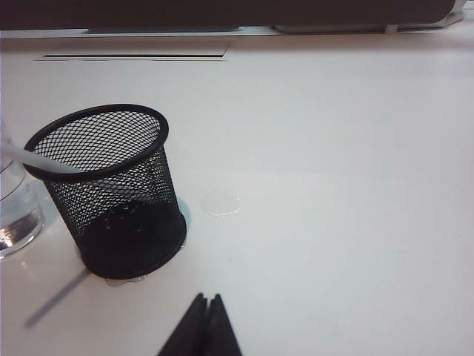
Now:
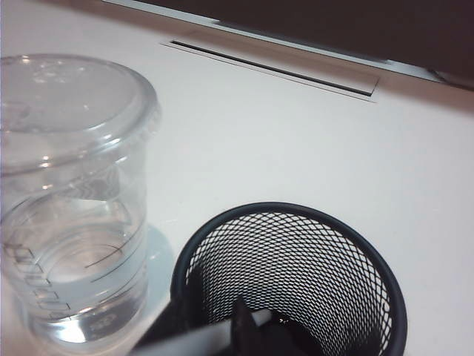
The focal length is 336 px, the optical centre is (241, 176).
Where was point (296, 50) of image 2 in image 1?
[160, 37]
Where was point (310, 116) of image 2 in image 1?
[172, 81]
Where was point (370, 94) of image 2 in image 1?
[222, 55]
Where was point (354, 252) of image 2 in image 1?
[147, 120]
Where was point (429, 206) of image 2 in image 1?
[259, 115]
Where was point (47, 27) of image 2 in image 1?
out of view
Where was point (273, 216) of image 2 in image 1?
[98, 119]
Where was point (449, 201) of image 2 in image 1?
[274, 108]
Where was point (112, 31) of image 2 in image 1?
out of view
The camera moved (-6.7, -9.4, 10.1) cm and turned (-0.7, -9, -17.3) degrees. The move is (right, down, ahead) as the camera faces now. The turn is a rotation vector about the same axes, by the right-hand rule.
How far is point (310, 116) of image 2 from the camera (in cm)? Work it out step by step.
Same point in image 1: (172, 81)
Lens distortion: small
With the camera's turn undone = (172, 81) rotated by (0.7, 9, 17.3) degrees = (256, 70)
Parallax in x = 256 - 310 = -54 px
Pixels from centre = 256 - 241 = 15 px
Depth = (focal length * move right - pixels from centre * move ahead) / parallax = (336 * (-6.7) - 15 * 10.1) / (-54) = (-2251.2 - 151.5) / (-54) = -2402.7 / (-54) = 44.5 cm
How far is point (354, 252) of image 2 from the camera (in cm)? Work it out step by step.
Same point in image 1: (147, 120)
Lens distortion: small
With the camera's turn undone = (147, 120) rotated by (0.7, 9, 17.3) degrees = (222, 100)
Parallax in y = 100 - 252 = -152 px
Pixels from centre = 100 - 176 = -76 px
Depth = (focal length * move down - pixels from centre * move ahead) / parallax = (336 * (-9.4) - (-76) * 10.1) / (-152) = (-3158.4 - (-767.6)) / (-152) = -2390.8 / (-152) = 15.7 cm
